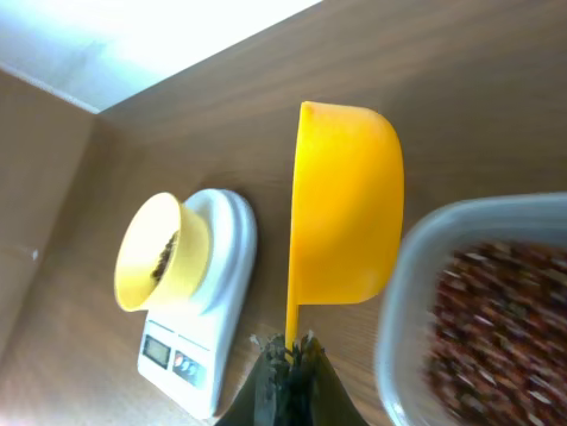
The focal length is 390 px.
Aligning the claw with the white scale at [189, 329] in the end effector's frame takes 11.3 centimeters left and 19.9 centimeters down.
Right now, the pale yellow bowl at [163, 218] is 36.3 centimeters from the gripper tips.
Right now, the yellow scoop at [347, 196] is 4.1 centimeters from the gripper tips.
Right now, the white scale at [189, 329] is 32.9 centimeters from the gripper tips.
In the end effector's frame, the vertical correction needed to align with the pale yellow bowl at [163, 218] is 11.0 centimeters down.
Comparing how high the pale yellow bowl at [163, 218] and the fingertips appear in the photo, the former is higher.
